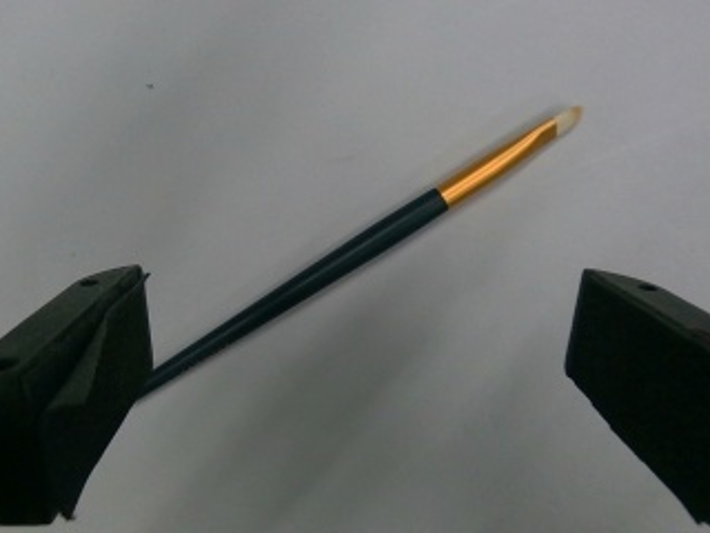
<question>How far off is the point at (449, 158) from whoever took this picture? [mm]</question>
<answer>138 millimeters</answer>
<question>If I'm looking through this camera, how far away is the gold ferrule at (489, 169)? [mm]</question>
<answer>136 millimeters</answer>
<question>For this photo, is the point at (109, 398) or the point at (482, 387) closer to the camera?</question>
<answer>the point at (109, 398)</answer>
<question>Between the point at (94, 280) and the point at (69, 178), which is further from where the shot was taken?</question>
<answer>the point at (69, 178)</answer>
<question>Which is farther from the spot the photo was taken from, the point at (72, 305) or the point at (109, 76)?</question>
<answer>the point at (109, 76)</answer>
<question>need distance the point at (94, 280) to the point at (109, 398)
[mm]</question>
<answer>22 millimeters</answer>
